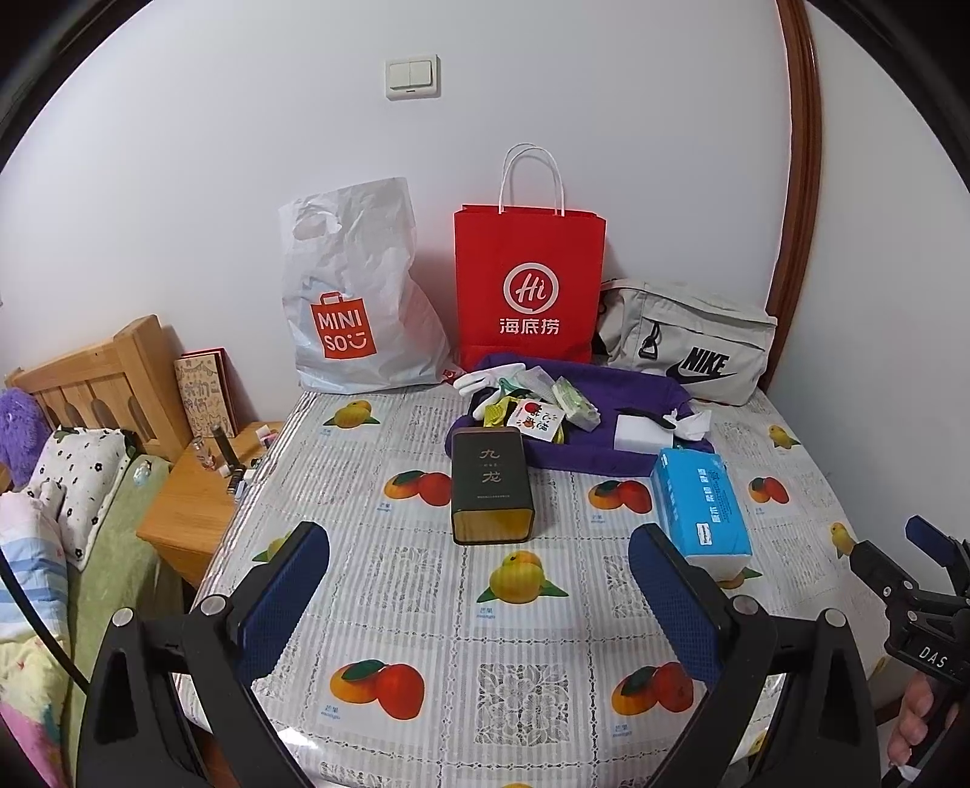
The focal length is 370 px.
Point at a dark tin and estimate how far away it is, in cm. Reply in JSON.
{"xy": [491, 485], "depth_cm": 36.5}
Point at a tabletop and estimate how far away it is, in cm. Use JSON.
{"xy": [424, 606], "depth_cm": 32.2}
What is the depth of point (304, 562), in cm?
9.3
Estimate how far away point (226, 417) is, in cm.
73.9
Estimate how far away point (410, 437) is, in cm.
51.3
